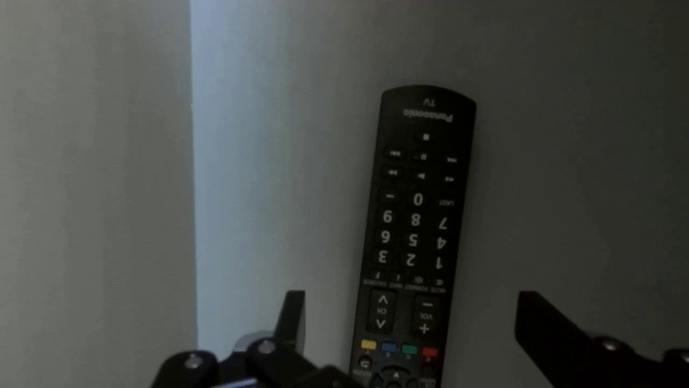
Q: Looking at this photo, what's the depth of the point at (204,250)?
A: That's 233 mm.
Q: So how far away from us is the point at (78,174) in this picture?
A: I'd estimate 202 mm.
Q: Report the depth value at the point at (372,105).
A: Somewhere near 216 mm.
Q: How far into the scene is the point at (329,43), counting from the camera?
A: Depth: 211 mm.
